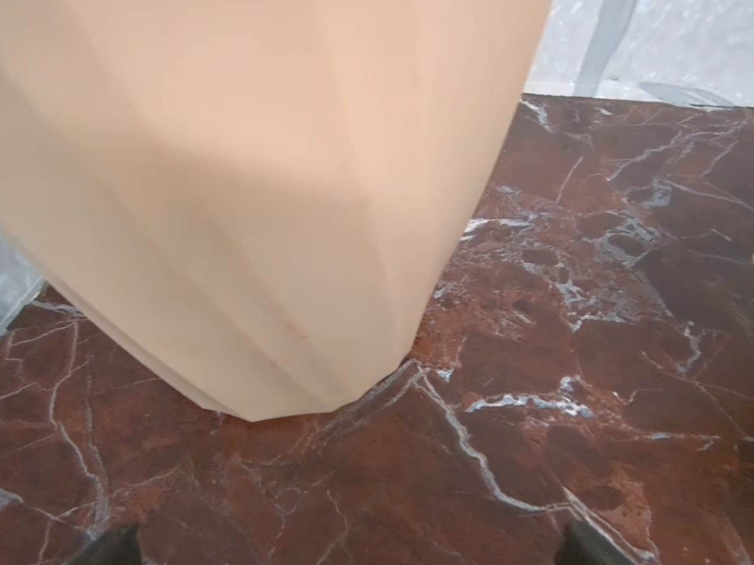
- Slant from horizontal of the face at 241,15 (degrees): 82
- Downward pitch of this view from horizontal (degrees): 47
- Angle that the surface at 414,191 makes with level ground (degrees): 84
